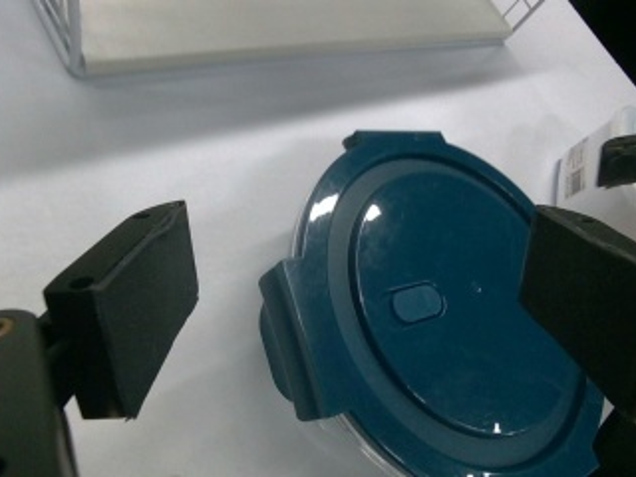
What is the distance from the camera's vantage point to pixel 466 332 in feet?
0.517

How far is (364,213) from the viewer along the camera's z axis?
162 mm

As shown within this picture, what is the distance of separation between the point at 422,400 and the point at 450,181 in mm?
97

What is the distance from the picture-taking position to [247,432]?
6.91 inches

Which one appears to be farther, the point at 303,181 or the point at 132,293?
the point at 303,181

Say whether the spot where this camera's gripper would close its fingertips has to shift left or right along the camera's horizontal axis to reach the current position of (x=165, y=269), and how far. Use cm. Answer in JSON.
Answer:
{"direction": "left", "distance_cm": 4.0}

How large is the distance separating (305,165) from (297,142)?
0.65 inches

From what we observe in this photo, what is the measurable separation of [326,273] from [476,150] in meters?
0.236

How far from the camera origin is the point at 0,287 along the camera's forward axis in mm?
162

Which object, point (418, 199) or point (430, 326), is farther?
point (418, 199)

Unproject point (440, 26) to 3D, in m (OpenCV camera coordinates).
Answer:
(0.104, -0.180, 0.362)

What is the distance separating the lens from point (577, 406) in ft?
0.541

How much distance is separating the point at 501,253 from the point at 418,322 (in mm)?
61

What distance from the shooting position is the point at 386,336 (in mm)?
143

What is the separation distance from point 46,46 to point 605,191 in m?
0.347

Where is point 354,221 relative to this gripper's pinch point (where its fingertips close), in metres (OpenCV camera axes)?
(0.006, -0.002, 0.053)

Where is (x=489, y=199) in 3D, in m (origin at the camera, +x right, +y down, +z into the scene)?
(0.079, -0.018, 0.197)

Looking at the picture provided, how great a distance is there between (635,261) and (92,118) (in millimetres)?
219

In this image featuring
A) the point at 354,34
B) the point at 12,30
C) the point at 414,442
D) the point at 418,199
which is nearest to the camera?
the point at 414,442

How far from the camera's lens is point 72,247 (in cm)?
17.9

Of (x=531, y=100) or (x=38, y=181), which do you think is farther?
(x=531, y=100)

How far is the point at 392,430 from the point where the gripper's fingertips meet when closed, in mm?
69

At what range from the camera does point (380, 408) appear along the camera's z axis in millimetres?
132

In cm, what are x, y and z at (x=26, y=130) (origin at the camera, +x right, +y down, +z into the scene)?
(-12.8, -4.8, 19.2)

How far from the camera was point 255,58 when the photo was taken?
10.24 inches

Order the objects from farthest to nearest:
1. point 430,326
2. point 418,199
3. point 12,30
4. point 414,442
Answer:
point 12,30
point 418,199
point 430,326
point 414,442

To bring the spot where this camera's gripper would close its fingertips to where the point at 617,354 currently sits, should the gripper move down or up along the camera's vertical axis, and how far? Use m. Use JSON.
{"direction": "down", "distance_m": 0.026}
